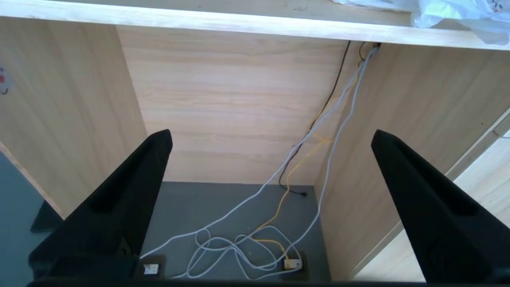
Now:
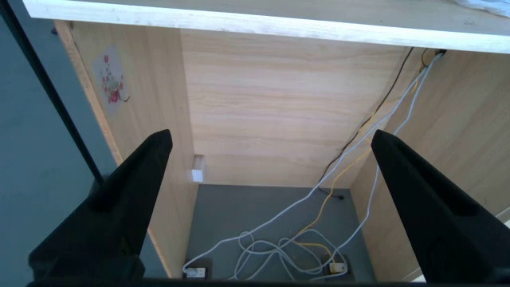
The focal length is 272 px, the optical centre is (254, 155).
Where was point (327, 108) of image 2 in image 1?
[276, 103]
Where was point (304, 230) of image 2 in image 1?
[262, 227]
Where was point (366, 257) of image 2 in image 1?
[323, 254]
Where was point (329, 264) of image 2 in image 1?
[283, 260]
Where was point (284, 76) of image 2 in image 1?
[226, 72]
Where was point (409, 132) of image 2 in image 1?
[353, 126]
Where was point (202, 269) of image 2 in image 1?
[155, 266]
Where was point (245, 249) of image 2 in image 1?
[200, 245]
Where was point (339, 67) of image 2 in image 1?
[279, 62]
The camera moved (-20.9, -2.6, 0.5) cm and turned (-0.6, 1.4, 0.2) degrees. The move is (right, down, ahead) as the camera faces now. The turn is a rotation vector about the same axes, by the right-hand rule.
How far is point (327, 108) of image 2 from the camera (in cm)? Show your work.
In image 1: (276, 103)
Lens distortion: small
With the camera's turn undone = (276, 103) rotated by (0.6, -1.4, -0.2) degrees = (269, 100)
Parallax in x = 269 - 327 = -58 px
Pixels from centre = 269 - 254 = 15 px
Depth = (focal length · move right - pixels from centre · move ahead) / parallax = (272 · (-20.9) - 15 · 0.5) / (-58) = (-5684.8 - 7.5) / (-58) = -5692.3 / (-58) = 98.1 cm
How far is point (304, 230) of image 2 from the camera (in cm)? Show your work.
In image 1: (262, 227)
Lens distortion: small
With the camera's turn undone = (262, 227) rotated by (0.6, -1.4, -0.2) degrees = (256, 224)
Parallax in x = 256 - 304 = -48 px
Pixels from centre = 256 - 254 = 2 px
Depth = (focal length · move right - pixels from centre · move ahead) / parallax = (272 · (-20.9) - 2 · 0.5) / (-48) = (-5684.8 - 1) / (-48) = -5685.8 / (-48) = 118.5 cm
